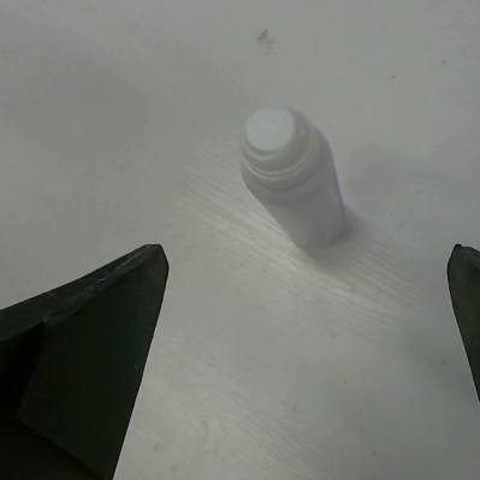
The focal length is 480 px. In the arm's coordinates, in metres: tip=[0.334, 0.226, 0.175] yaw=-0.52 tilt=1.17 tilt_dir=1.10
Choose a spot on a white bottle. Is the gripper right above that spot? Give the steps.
White bottle: at (288, 164)
Where the gripper would land: (339, 302)
Error right in the picture: about -0.010 m
Error up in the picture: about 0.042 m
Picture right, in the arm's axes = (cos(yaw), sin(yaw)) = (cos(-0.52), sin(-0.52)) = (0.868, -0.497)
Picture up, in the arm's axes = (-sin(yaw), cos(yaw)) = (0.497, 0.868)
Move = error right * picture right + error up * picture up = -0.010 * (0.868, -0.497) + 0.042 * (0.497, 0.868) = (0.012, 0.041) m
Goal = tip + move = (0.334, 0.226) + (0.012, 0.041) = (0.346, 0.267) m
Distance to move = sqrt(0.012^2 + 0.041^2) = 0.043 m
Lined up (within 0.02 m)? 0.043 >= 0.02, so no
